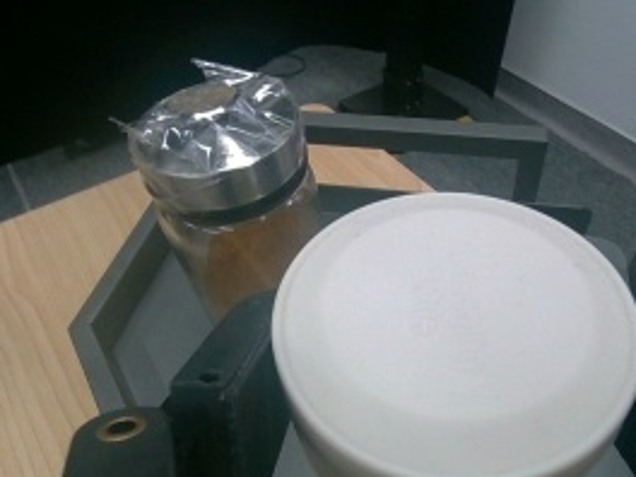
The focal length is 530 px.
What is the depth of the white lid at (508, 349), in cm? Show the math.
Physical span ≈ 5.6 cm
Edge pixels: (297, 423), (634, 306)
Span in the image = sqrt((634 - 297)^2 + (423 - 306)^2) = 357 px
Depth = focal length * physical span / span in the image = 530 * 5.6 / 357 = 8.3 cm
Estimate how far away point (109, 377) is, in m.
0.254
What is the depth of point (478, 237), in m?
0.095
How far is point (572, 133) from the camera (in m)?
1.747
